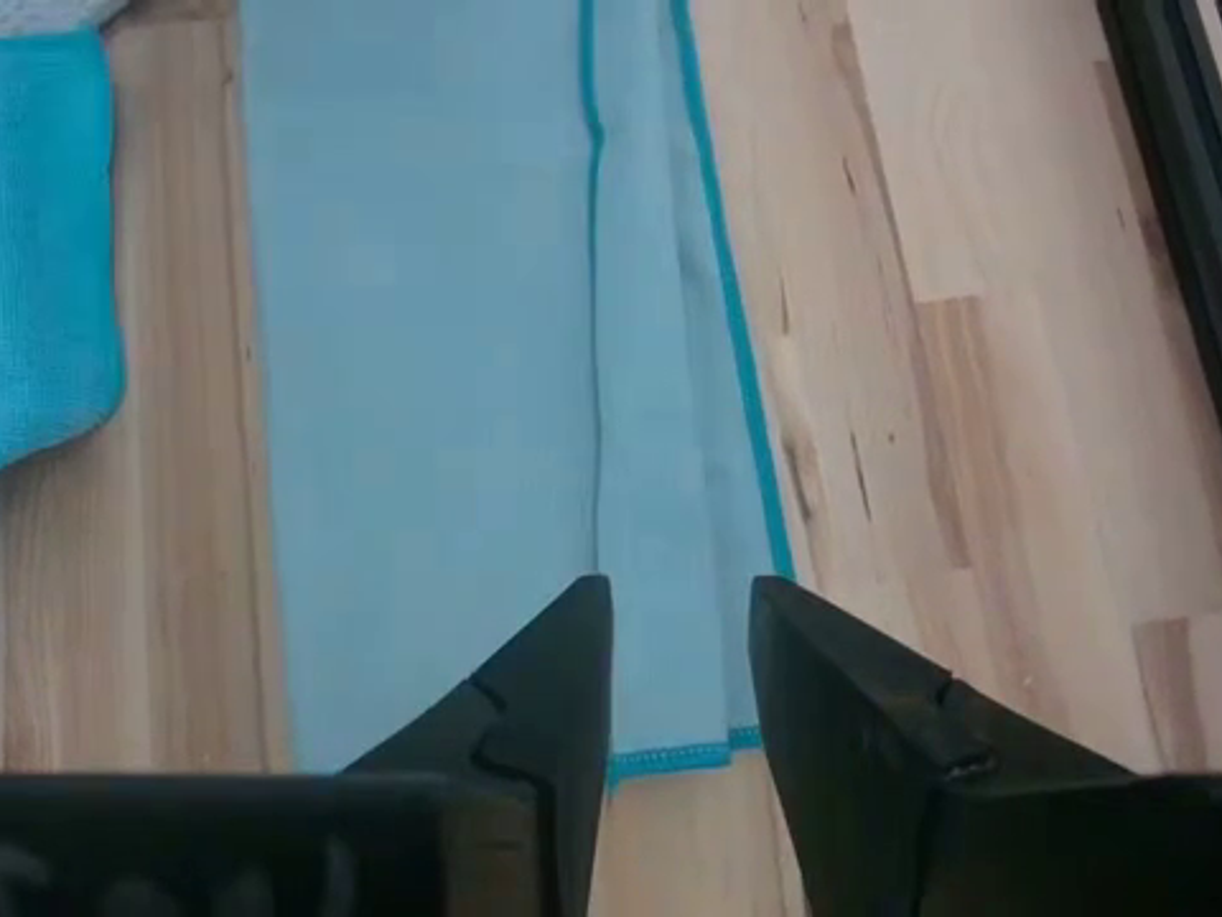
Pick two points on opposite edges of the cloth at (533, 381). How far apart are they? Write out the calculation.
Actual size ≈ 15.6 cm
Endpoints: (267, 400), (737, 368)
Apparent size = √((737 - 267)² + (400 - 368)²) = 471 px
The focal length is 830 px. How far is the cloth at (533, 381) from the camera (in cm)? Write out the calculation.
Depth = focal length × actual size / apparent size = 830 × 15.6 / 471 = 27.5 cm
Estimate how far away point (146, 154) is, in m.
0.287
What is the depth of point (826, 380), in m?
0.277
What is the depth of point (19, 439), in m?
0.242
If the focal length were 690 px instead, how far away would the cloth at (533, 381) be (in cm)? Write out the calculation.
Depth = focal length × actual size / apparent size = 690 × 15.6 / 471 = 22.9 cm
